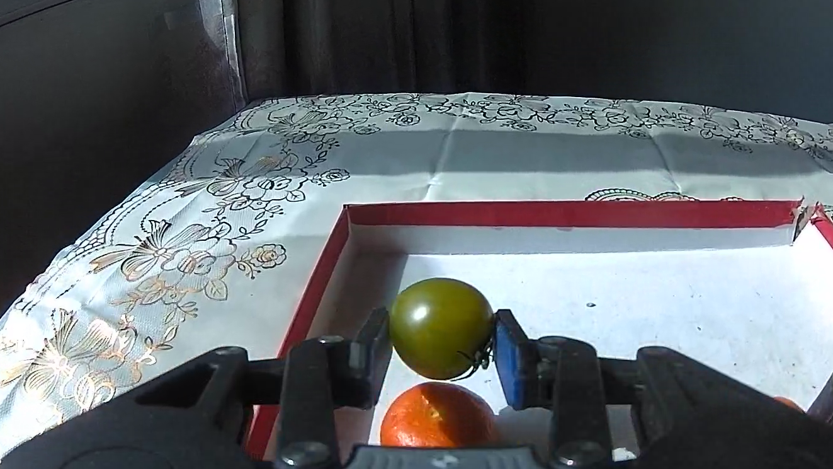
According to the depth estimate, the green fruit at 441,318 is thirteen centimetres from the camera.
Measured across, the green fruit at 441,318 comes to three centimetres.
